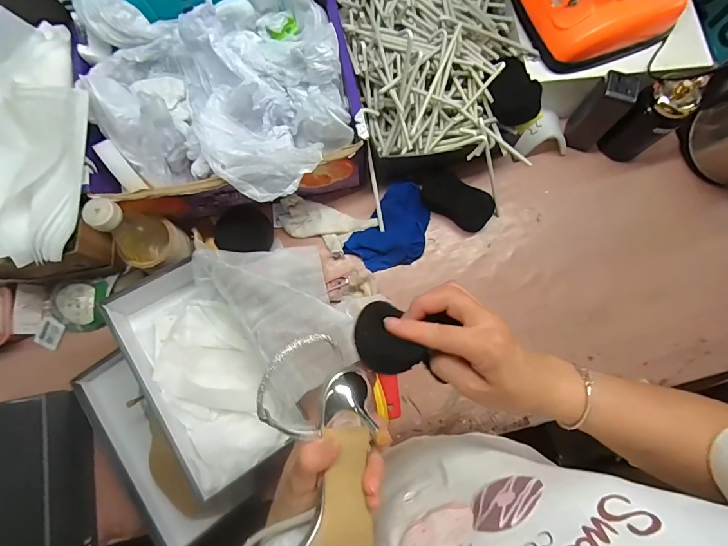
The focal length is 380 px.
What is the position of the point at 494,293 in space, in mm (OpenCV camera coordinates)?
(221, 34, 641)

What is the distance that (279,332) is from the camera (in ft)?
1.74

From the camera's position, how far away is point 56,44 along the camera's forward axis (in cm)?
57.1

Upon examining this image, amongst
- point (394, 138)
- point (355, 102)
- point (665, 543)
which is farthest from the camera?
point (394, 138)

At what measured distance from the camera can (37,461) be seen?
49.5 centimetres

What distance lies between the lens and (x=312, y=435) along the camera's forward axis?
302mm

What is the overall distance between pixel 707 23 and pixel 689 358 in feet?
2.02

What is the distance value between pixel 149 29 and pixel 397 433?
2.329 feet

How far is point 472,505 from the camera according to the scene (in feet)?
0.91

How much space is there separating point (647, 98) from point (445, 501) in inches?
24.80

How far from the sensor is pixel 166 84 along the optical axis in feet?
1.88

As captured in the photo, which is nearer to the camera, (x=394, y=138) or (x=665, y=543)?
(x=665, y=543)

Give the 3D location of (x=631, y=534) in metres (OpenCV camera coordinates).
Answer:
(0.139, 0.136, 0.197)

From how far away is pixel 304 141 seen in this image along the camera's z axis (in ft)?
1.93

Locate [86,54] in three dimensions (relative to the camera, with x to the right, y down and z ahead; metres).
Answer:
(-0.412, -0.325, 0.564)

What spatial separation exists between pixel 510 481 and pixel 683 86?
0.60 m

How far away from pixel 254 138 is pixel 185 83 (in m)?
0.16

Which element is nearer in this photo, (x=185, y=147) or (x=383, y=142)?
(x=185, y=147)

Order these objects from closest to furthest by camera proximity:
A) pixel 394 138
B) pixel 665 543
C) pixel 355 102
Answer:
pixel 665 543 < pixel 355 102 < pixel 394 138

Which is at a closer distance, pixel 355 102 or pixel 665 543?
pixel 665 543

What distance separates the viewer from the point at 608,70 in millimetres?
576

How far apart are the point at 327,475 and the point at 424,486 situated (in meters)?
0.10

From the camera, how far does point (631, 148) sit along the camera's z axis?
64.7cm
